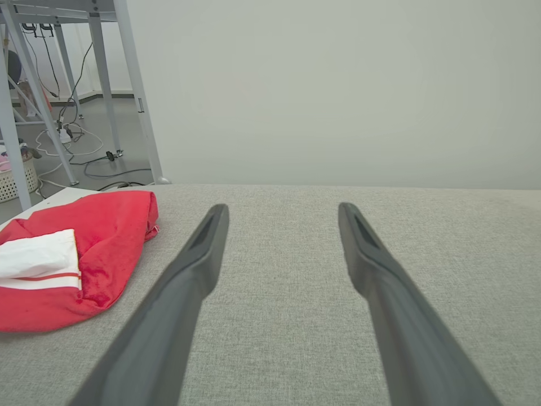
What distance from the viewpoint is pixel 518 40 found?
50.3 centimetres

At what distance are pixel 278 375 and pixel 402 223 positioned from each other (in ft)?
0.819

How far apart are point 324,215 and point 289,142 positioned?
0.332m

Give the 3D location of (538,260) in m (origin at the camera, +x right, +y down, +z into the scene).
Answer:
(0.305, 0.066, 0.301)

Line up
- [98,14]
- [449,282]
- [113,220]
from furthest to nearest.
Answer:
[98,14]
[113,220]
[449,282]

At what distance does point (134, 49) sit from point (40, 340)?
0.587 metres

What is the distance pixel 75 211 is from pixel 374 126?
58.9cm

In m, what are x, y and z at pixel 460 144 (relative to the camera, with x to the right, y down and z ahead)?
(0.445, -0.137, 0.628)

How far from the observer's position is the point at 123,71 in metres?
2.578

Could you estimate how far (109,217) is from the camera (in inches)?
11.99

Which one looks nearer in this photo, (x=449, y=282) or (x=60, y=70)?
(x=449, y=282)

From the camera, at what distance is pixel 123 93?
278.9cm

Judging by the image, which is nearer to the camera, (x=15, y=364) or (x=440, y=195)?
(x=15, y=364)

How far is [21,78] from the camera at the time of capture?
6.702 ft

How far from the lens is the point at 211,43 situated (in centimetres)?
56.4

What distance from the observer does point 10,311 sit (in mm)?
230

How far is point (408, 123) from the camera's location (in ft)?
2.012

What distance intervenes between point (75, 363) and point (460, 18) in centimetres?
75.9

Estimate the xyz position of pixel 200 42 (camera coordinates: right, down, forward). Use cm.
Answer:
(-14.7, -34.0, 56.5)

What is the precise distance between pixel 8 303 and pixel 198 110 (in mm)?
520

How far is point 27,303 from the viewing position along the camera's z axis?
0.236 meters

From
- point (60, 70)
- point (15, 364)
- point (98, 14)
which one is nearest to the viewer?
point (15, 364)

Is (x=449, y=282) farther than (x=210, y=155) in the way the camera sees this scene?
No
